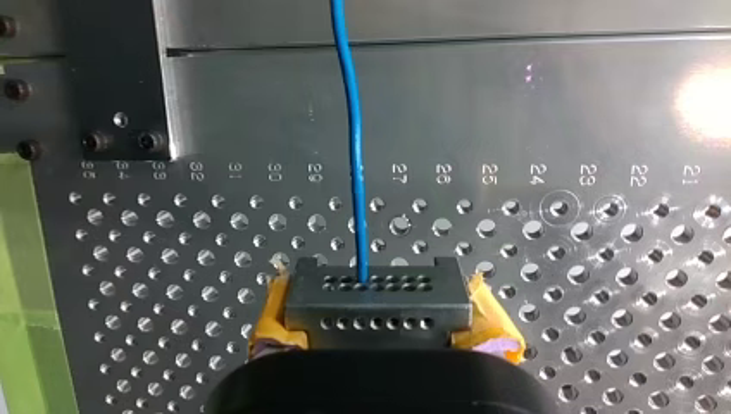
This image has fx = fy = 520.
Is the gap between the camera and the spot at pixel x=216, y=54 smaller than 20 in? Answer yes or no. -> Yes.
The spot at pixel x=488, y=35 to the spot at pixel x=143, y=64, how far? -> ~6.1 in.
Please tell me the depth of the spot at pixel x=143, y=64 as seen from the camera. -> ~9.5 in.
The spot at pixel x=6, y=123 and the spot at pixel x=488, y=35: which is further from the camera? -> The spot at pixel x=6, y=123.
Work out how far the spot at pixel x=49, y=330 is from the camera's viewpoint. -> ~11.7 in.
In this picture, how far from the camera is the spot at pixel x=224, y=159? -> ~9.8 in.
